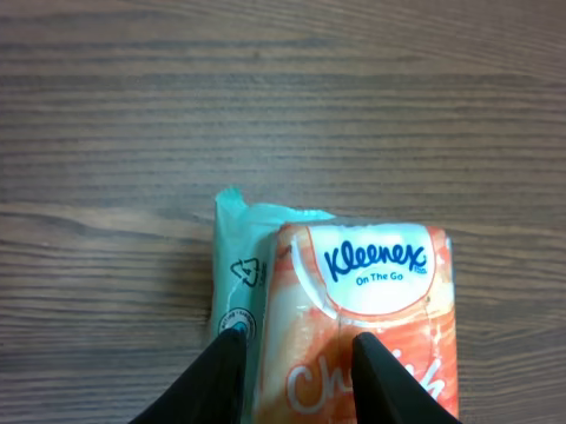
Question: If the photo were rotated 90 degrees clockwise, would the packet at <247, 225> appear below or above the orange pack?
Answer: above

Question: Suppose a gust pushed the packet at <247, 225> rightward in the camera's view. Would that bring it nearer to the orange pack side to side?
Answer: yes

